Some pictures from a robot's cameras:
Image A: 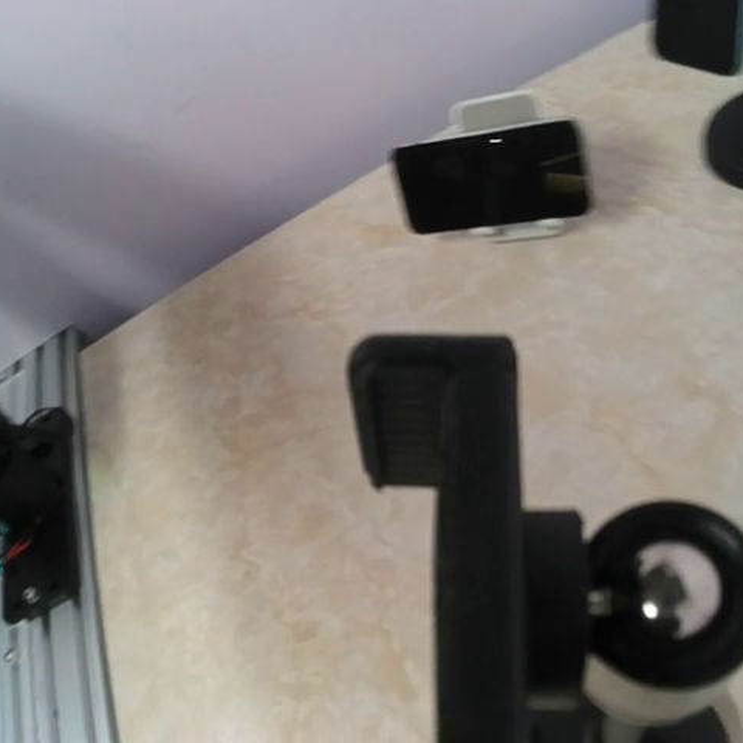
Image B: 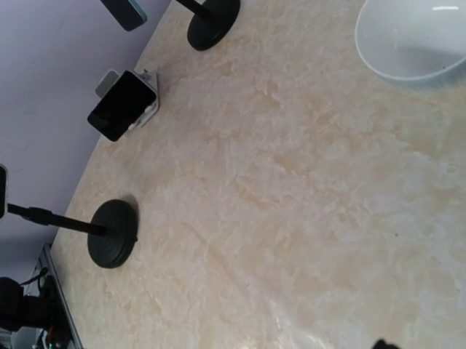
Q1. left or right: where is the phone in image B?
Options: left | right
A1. left

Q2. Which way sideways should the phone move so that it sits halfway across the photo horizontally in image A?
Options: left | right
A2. left

